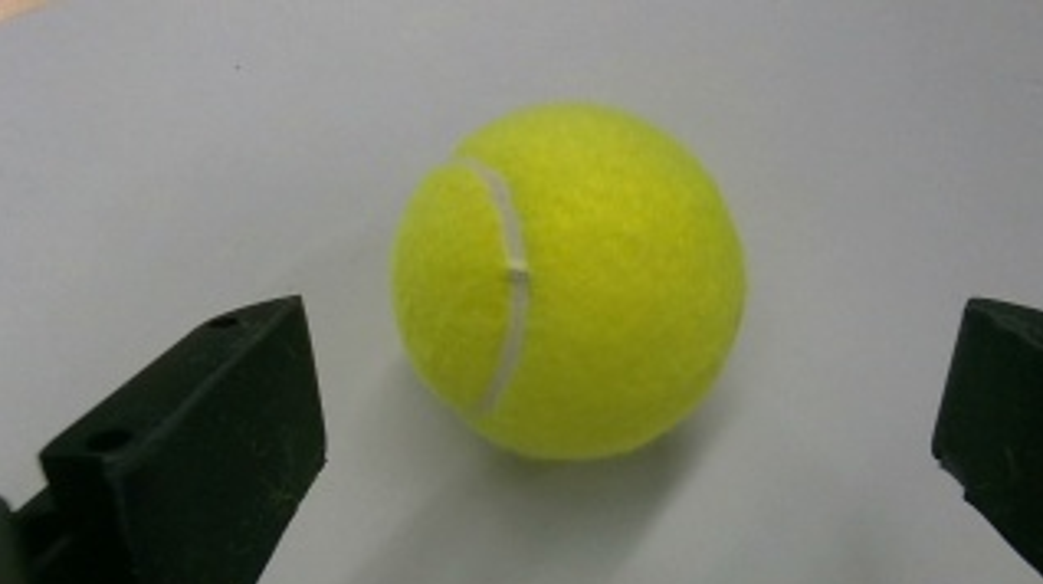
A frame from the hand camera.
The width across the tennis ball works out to 0.06 m.
